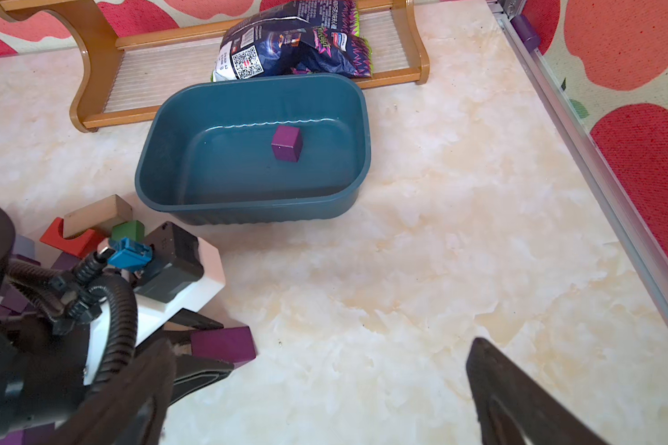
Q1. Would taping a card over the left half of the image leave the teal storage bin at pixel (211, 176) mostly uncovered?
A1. no

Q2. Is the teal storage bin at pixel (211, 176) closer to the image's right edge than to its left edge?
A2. no

